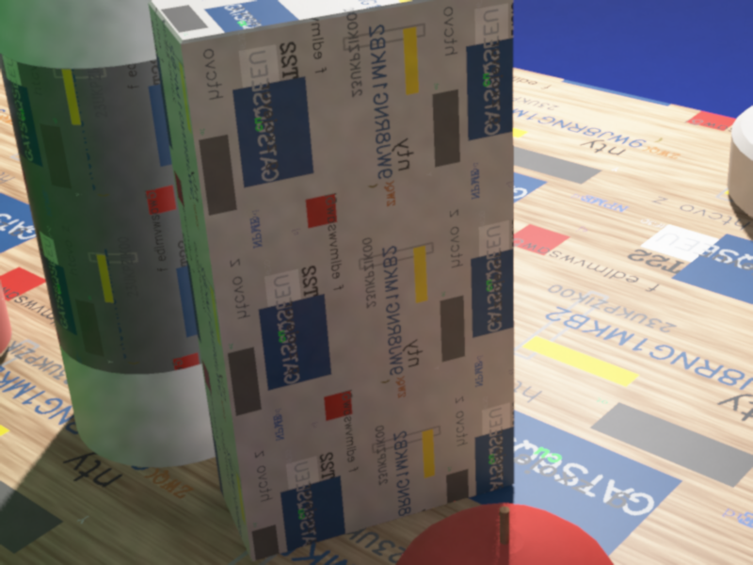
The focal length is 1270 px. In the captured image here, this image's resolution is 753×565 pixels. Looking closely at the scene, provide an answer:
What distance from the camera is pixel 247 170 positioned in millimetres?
345

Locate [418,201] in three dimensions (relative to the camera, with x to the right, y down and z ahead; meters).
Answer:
(0.012, -0.023, 0.369)

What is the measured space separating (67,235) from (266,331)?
8.6 centimetres

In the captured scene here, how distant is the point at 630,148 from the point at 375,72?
0.352m

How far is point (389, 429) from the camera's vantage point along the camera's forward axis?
40.3 cm

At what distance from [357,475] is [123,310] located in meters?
0.095

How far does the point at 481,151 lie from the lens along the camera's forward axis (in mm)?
369

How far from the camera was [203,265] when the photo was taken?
0.366 m

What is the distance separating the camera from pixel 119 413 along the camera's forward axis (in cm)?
44.5

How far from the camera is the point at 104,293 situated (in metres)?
0.420

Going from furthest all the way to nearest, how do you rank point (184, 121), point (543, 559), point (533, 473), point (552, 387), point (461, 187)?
point (552, 387)
point (533, 473)
point (461, 187)
point (184, 121)
point (543, 559)

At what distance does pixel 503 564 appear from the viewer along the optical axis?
312 millimetres

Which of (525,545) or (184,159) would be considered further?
(184,159)

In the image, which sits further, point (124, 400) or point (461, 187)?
point (124, 400)

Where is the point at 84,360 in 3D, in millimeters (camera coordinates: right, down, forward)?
(-101, 27, 440)

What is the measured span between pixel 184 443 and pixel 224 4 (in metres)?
0.171

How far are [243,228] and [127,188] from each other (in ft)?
0.213

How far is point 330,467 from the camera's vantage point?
1.318ft

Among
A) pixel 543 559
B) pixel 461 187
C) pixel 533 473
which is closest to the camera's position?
pixel 543 559

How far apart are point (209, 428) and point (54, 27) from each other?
15.3cm

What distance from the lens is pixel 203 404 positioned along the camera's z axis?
1.463 feet

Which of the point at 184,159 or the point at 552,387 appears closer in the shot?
the point at 184,159

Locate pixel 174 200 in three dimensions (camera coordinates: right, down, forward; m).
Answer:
(-0.065, -0.026, 0.407)
